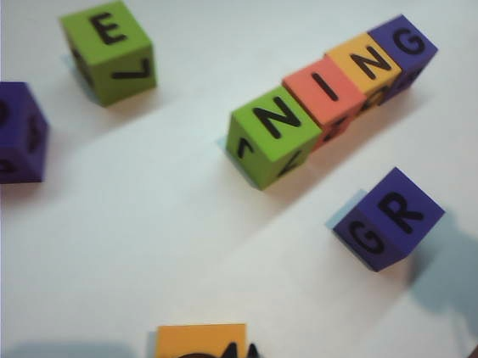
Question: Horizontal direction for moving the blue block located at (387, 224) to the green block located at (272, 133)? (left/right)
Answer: left

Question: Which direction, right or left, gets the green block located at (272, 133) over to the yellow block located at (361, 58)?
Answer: right

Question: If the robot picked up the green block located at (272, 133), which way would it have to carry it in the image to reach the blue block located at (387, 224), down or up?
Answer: down

